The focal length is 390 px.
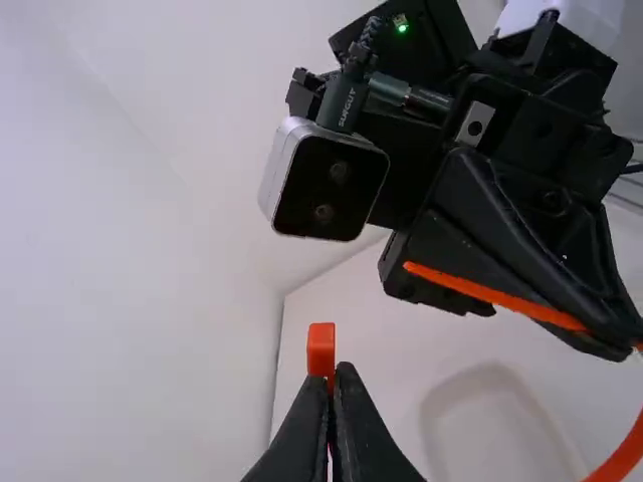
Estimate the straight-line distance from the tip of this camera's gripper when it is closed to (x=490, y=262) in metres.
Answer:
0.065

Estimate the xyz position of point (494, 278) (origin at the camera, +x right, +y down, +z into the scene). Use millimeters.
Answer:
(51, 10, 121)

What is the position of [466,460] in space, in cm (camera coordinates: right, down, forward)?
(15.1, 23.8, 43.0)

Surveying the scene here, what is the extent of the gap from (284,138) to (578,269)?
0.359 feet

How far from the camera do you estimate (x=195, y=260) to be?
77.5 centimetres

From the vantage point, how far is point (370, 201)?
0.159 metres

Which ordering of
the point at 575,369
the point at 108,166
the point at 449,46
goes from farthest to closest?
the point at 108,166 → the point at 575,369 → the point at 449,46

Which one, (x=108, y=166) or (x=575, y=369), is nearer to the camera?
(x=575, y=369)

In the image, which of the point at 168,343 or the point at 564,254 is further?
the point at 168,343

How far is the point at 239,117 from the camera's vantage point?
846mm

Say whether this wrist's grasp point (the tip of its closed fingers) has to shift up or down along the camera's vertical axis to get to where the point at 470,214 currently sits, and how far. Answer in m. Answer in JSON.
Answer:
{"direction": "up", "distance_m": 0.045}

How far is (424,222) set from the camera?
15.4cm

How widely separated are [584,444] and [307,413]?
0.434 meters

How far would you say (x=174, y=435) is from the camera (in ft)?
1.650

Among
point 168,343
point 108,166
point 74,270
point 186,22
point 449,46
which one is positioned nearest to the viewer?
point 449,46

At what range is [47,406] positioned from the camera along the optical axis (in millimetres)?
392

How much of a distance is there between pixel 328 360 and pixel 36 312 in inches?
19.26

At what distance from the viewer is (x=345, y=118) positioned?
147 mm

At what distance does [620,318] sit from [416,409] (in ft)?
1.560

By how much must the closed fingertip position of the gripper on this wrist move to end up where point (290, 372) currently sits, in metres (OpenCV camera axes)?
(-0.077, 0.212, 0.666)

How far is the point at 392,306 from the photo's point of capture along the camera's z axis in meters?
0.735

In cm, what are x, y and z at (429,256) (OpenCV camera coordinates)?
(3.8, 0.4, 15.0)

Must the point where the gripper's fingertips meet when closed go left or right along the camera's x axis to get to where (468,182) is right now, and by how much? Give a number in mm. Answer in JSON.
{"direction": "right", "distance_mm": 48}

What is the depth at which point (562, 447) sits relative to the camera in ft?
1.253

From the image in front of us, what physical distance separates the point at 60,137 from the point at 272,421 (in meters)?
0.592

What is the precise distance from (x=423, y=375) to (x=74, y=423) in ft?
1.417

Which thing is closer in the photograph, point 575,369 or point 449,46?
point 449,46
